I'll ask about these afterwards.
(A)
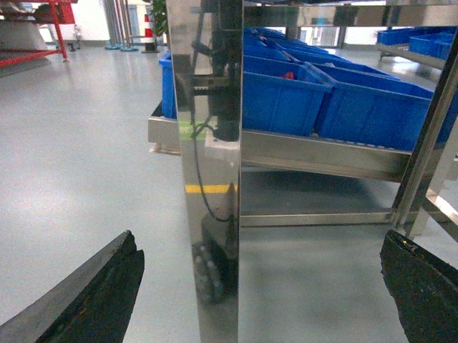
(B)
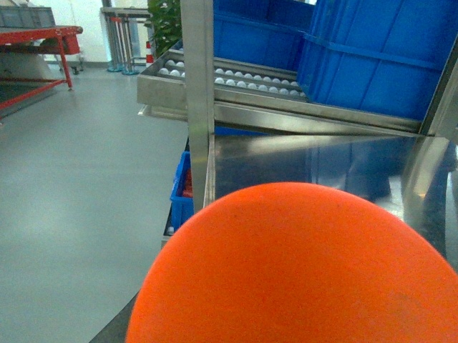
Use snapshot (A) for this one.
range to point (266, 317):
695 mm
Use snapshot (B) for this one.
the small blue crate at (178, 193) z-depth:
1027 mm
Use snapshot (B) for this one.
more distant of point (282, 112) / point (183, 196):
point (183, 196)
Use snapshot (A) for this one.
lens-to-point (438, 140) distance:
753 mm
